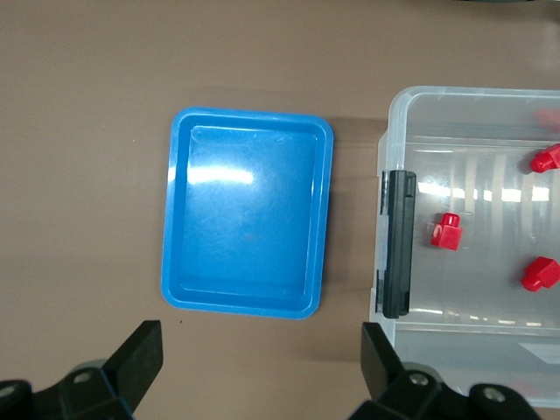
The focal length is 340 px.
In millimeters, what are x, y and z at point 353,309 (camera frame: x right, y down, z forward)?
(123, 165, 585)

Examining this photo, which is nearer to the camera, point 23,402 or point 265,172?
point 23,402

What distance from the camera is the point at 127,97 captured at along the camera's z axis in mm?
576

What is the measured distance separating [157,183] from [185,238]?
10.7cm

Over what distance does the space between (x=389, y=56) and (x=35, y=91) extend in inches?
23.91

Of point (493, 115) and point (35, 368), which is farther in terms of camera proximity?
point (35, 368)

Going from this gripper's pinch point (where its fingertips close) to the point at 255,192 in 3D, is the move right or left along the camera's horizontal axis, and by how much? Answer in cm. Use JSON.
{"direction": "left", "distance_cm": 3.5}

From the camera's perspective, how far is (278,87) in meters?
0.570

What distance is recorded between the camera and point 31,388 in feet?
0.344

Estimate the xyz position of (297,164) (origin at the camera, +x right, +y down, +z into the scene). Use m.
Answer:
(0.024, -0.083, 0.574)

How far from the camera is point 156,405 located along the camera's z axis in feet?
1.968

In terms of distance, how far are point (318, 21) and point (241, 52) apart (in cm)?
13.9

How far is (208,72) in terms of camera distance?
1.874 ft

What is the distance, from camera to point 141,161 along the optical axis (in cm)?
58.0

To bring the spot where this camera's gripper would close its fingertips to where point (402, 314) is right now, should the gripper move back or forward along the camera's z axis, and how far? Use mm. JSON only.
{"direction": "forward", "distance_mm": 253}

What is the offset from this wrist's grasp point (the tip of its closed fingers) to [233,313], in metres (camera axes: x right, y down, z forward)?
(-0.076, 0.112, 0.425)

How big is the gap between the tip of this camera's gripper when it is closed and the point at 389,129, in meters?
0.333

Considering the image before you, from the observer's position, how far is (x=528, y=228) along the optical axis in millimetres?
570

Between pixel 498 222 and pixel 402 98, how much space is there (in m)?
0.316

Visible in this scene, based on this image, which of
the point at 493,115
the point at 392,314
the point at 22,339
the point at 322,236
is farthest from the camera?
the point at 22,339

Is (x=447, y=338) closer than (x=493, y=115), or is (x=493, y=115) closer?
(x=493, y=115)

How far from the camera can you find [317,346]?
1.933 ft

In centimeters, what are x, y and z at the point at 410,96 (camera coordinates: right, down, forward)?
(15.3, -14.0, 40.3)

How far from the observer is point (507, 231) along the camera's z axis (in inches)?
22.49

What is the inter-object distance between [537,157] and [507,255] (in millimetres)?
169

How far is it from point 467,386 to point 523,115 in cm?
37.0

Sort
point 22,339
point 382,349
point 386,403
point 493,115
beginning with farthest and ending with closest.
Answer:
point 22,339
point 493,115
point 382,349
point 386,403
